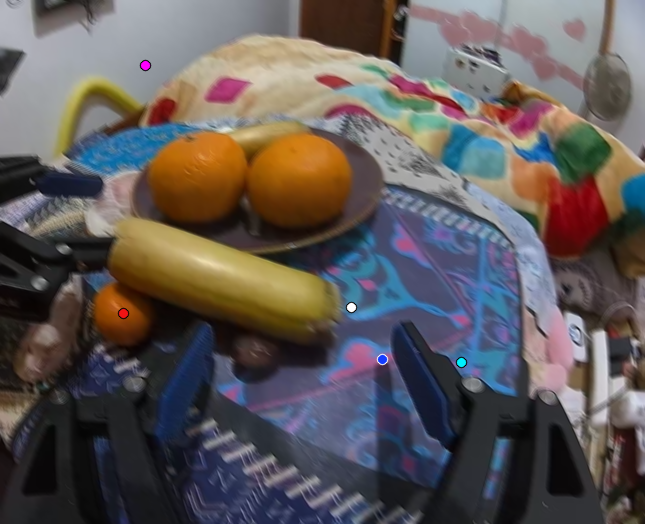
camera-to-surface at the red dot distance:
4.3in
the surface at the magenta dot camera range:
38.7in
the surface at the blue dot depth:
5.3in
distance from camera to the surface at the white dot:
6.1in
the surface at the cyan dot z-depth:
5.2in
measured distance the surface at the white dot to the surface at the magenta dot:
62.7in
